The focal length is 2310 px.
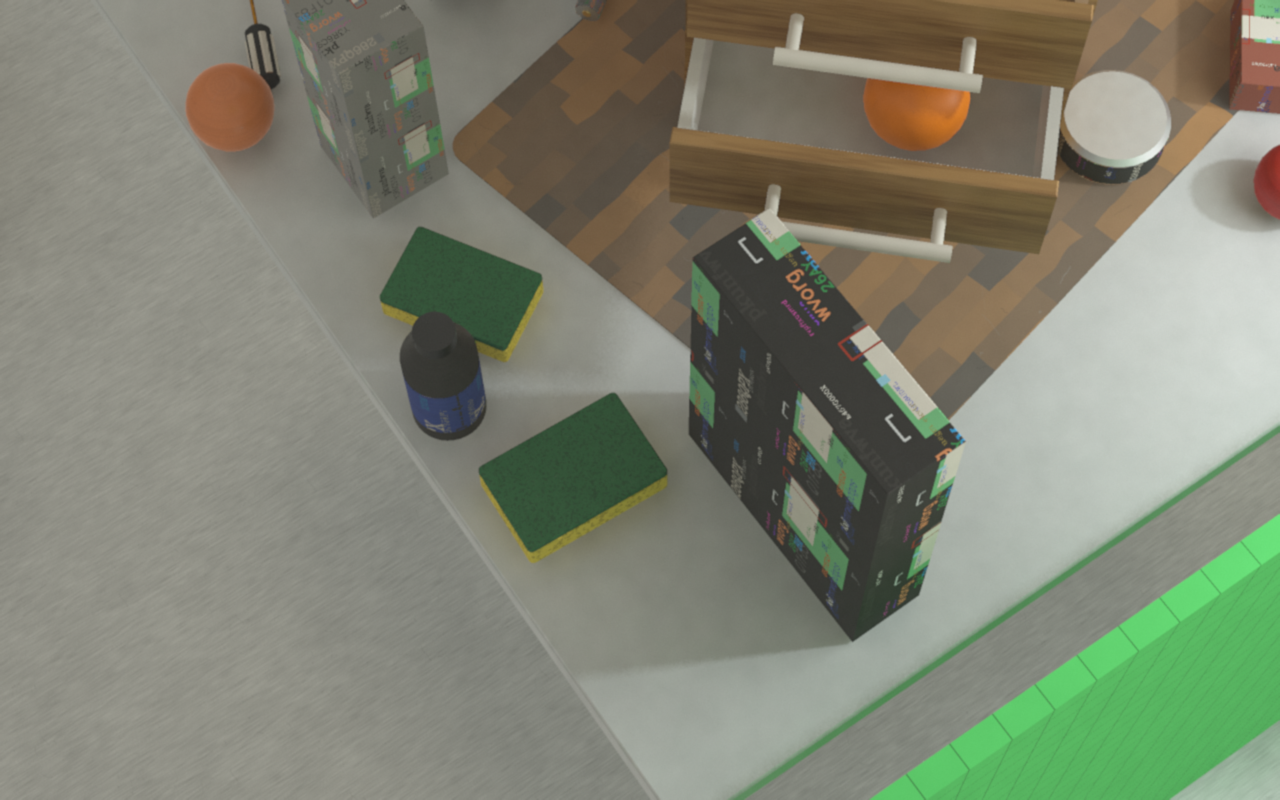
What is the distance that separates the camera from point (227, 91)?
67.90 inches

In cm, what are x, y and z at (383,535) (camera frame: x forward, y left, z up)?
(258.3, 28.6, -15.1)

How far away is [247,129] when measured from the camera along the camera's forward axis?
68.32 inches

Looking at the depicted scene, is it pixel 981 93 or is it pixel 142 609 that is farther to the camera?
pixel 142 609

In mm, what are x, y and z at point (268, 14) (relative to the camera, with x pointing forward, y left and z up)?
(1830, 294, 305)

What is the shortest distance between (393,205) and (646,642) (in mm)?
396

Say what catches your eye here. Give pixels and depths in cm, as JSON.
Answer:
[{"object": "box", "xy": [816, 424], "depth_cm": 139.9}]

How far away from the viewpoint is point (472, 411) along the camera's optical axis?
1.65m

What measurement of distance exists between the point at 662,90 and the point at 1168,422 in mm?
462

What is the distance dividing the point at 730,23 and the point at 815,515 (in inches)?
12.71

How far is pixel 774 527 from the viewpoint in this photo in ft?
5.30

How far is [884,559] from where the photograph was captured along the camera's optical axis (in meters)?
1.48

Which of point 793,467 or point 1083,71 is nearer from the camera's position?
point 793,467

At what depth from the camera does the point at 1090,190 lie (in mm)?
1756

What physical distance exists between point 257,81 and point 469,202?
0.18 m

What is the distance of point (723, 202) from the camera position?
1518 mm

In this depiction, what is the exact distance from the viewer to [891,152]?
5.058 ft

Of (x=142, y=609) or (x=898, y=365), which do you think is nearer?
(x=898, y=365)
